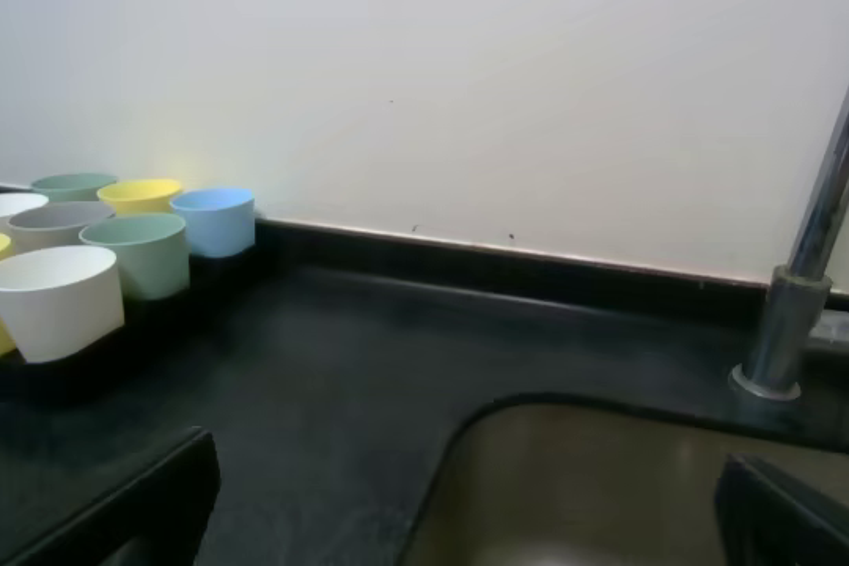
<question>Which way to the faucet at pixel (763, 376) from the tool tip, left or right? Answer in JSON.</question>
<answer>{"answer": "right"}</answer>
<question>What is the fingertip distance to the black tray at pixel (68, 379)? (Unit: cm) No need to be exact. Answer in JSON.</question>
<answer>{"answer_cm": 38}</answer>
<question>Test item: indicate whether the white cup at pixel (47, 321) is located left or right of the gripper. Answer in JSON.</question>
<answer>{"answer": "left"}</answer>
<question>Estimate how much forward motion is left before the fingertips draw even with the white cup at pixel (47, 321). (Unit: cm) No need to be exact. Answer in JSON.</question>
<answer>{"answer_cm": 19}</answer>
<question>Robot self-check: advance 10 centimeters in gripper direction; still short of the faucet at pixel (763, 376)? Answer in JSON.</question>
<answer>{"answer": true}</answer>
